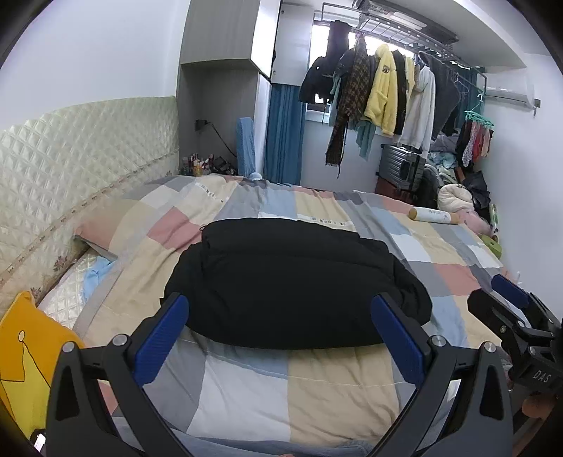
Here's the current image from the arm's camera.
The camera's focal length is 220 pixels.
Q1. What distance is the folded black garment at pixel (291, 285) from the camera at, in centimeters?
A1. Estimated at 35.5 centimeters.

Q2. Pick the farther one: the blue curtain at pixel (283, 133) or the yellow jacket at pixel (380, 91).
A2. The blue curtain sits farther back.

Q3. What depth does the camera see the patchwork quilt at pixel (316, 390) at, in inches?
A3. The patchwork quilt at pixel (316, 390) sits about 12.4 inches away.

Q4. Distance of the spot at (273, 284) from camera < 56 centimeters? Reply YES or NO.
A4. YES

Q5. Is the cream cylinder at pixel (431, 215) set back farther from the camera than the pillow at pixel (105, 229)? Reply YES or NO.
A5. YES

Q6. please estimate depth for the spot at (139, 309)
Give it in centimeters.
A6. I'd say 40.0 centimeters.

